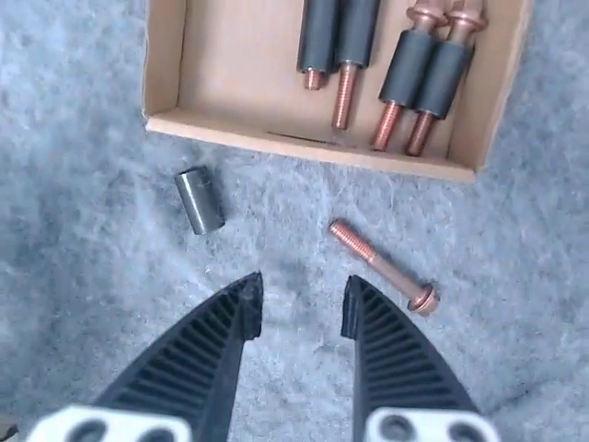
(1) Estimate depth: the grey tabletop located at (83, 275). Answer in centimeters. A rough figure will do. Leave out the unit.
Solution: 26
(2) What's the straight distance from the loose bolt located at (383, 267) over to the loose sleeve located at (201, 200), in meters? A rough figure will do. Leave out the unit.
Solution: 0.11
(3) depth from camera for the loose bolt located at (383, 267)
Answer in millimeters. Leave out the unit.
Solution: 242
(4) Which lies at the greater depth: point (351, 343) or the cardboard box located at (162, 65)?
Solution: point (351, 343)
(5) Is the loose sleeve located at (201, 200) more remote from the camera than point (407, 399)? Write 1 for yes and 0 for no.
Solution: 1
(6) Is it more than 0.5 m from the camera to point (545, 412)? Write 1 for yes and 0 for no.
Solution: 0
